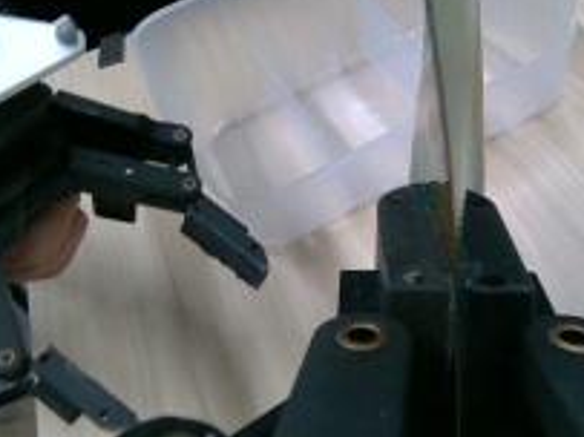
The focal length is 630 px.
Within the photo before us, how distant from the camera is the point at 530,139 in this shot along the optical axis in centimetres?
36.2

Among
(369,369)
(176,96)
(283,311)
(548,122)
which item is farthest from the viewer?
(176,96)

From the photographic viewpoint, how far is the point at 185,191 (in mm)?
246

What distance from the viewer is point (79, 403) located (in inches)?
8.44

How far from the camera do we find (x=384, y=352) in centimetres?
6.8

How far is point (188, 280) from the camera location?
0.368 metres

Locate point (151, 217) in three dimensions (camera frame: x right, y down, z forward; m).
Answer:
(-0.087, -0.001, 0.410)

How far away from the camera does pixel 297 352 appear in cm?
31.8

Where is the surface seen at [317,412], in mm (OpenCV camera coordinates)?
(3, 18, 60)

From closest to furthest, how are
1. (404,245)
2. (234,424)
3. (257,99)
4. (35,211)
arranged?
(404,245) < (35,211) < (234,424) < (257,99)

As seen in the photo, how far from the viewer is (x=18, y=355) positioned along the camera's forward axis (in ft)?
0.697

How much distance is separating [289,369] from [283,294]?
4.4 cm

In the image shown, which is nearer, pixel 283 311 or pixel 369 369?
pixel 369 369

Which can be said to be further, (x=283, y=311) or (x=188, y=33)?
(x=188, y=33)

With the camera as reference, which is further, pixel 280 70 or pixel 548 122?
pixel 280 70

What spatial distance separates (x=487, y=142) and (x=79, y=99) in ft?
0.767

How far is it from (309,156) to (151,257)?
114 mm

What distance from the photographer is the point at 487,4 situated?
0.422 m

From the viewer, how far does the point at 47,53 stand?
19.6 cm

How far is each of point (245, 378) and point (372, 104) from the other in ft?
0.659

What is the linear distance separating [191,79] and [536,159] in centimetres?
22.2

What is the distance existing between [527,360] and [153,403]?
28.3 centimetres

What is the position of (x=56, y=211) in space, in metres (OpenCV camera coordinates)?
(-0.094, -0.003, 0.267)
